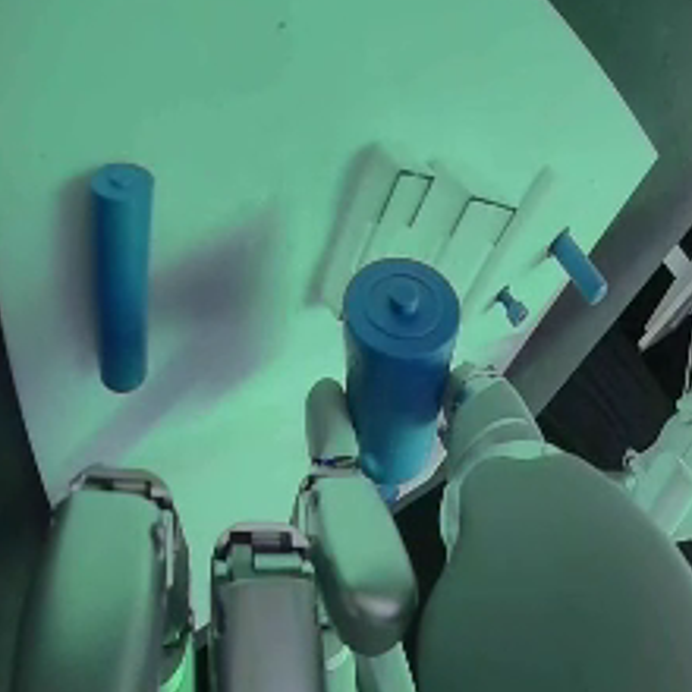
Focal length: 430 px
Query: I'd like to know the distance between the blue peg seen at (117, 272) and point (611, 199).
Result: 31.9 centimeters
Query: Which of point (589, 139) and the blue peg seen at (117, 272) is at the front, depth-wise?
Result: The blue peg seen at (117, 272)
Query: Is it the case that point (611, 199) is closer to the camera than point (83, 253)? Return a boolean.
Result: False
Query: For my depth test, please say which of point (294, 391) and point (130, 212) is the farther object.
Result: Point (294, 391)
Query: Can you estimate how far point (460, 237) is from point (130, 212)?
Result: 12.5 centimeters
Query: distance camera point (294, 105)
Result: 11.6 centimeters
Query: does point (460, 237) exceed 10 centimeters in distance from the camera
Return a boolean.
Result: True
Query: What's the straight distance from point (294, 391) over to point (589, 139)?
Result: 19.5 centimeters
